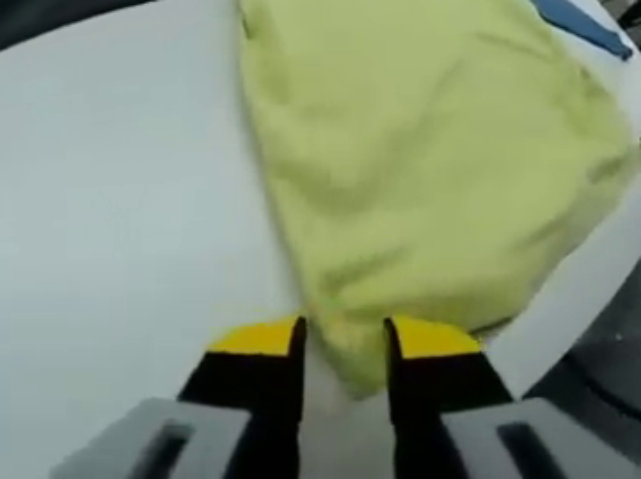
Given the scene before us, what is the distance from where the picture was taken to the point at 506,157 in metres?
0.192

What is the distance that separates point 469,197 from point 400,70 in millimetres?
80

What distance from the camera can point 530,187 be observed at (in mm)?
186

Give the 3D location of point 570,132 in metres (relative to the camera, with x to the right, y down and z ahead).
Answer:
(0.186, -0.071, 0.224)

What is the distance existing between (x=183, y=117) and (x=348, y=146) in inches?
2.93

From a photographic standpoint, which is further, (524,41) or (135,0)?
(524,41)

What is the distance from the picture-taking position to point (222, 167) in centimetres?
14.9

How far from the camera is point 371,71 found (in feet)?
0.587

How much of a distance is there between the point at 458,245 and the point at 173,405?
13.1 centimetres

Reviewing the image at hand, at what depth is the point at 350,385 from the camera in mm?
135

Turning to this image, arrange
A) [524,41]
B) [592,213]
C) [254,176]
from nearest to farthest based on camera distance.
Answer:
[254,176] < [592,213] < [524,41]

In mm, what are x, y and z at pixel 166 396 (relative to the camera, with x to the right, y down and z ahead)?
(-53, 57, 115)

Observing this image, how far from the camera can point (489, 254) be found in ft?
0.526

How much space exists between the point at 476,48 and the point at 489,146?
89 mm

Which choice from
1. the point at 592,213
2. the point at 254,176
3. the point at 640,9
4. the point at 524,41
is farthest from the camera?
the point at 640,9

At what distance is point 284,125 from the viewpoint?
155 mm

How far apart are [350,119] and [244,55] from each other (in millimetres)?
63

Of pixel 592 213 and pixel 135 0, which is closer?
pixel 135 0

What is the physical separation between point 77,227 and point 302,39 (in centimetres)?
14.0

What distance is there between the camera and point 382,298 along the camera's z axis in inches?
5.55

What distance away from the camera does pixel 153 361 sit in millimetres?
118

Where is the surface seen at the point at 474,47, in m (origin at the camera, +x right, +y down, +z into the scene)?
(0.110, -0.132, 0.222)

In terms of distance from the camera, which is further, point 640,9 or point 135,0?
point 640,9
